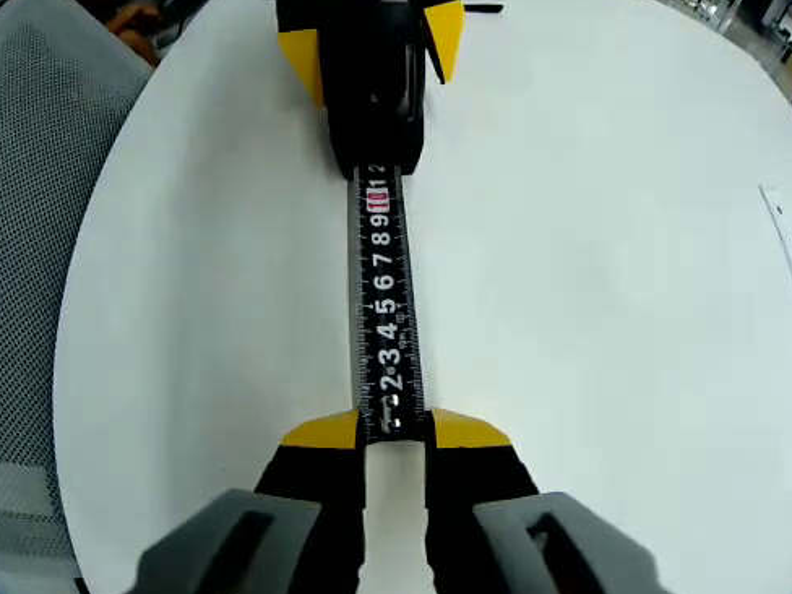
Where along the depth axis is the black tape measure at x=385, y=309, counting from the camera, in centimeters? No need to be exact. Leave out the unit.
13
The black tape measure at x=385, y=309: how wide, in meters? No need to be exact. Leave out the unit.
0.02
